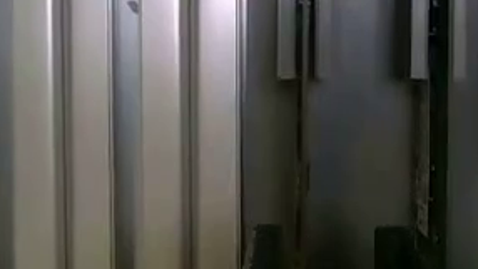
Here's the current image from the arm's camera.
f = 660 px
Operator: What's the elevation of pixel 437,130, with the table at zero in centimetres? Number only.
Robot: 2.5
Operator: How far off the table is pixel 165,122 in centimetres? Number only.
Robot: 0.0
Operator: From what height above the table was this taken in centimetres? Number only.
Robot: 20.8
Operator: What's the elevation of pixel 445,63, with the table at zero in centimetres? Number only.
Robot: 3.4
